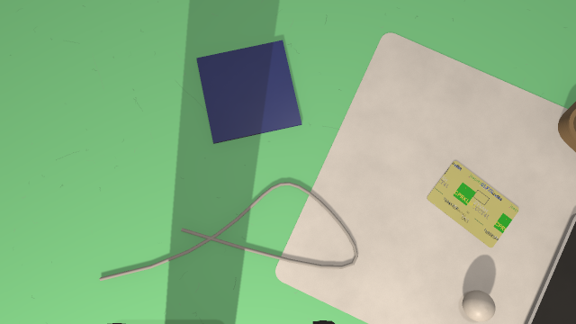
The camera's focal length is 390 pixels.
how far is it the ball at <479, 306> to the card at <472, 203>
It's about 10.5 cm.
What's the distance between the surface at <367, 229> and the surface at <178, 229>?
I'd say 20.3 cm.
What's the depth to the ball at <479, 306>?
About 37.9 cm.
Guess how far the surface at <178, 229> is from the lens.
It's 41.7 cm away.
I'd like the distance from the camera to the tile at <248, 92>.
I'd estimate 43.2 cm.
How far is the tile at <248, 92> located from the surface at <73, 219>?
Close to 23.4 cm.
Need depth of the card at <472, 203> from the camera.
The camera is 42.0 cm from the card at <472, 203>.
